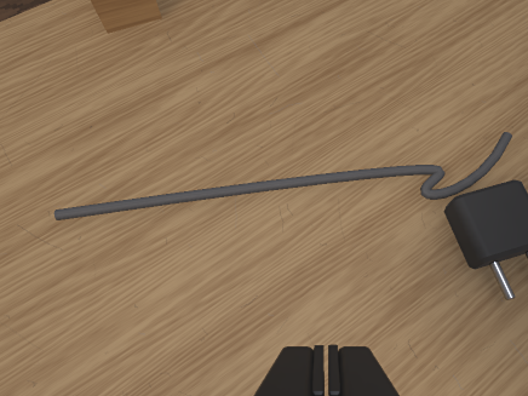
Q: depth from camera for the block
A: 23.8 centimetres
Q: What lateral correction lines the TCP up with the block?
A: left 11.3 centimetres
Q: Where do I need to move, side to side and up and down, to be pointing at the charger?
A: right 7.9 centimetres and up 0.0 centimetres
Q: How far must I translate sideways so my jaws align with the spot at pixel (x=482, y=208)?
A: right 7.3 centimetres
